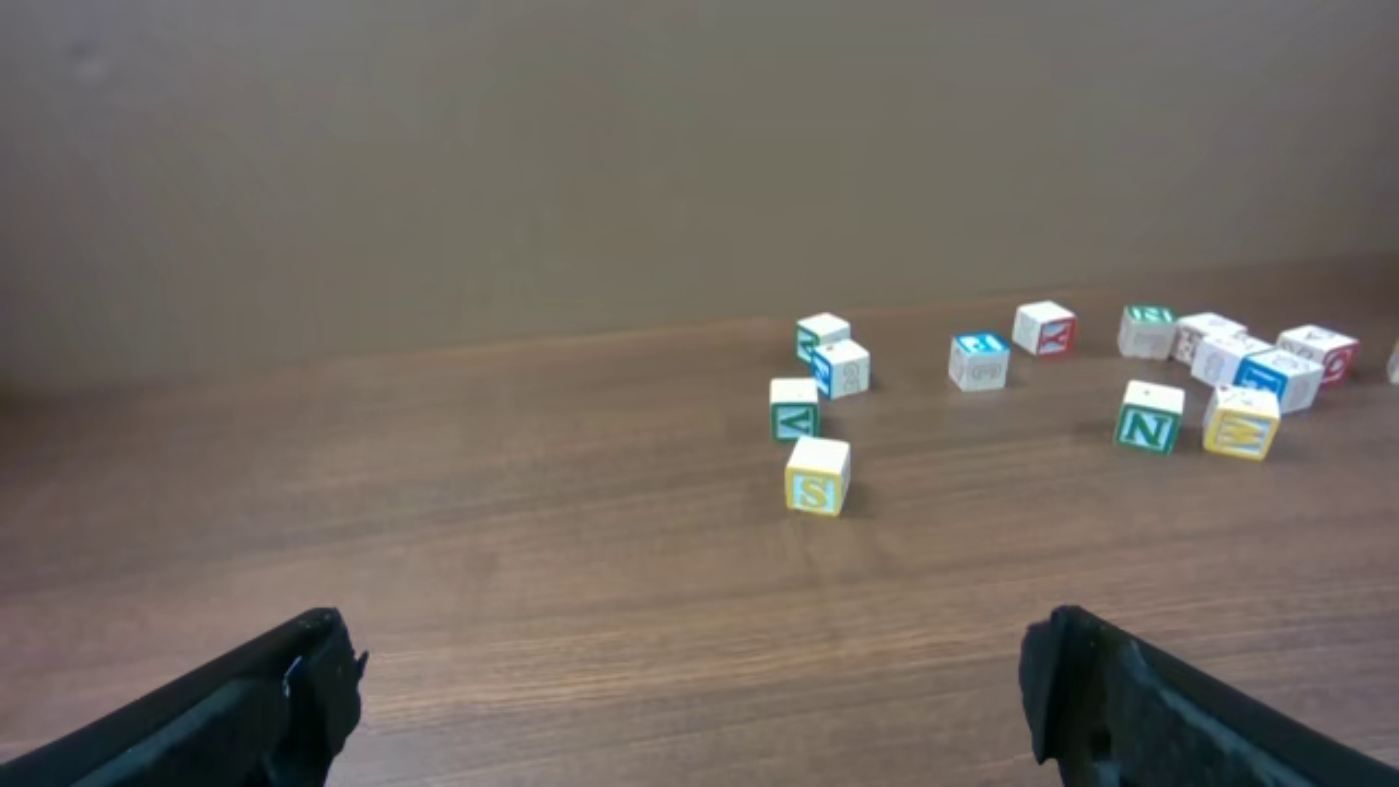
Prompt: Tap the cream cube at [818, 466] on its side nearest the yellow cube at [1240, 414]. Does it scoot left or right as the camera sees it?
A) left
B) right
Response: A

Prompt: Suppose I flip the picture like a mirror. Where does the cream cube at [818, 466] land relative to the yellow cube at [1240, 414]: right or left?
A) right
B) left
Response: A

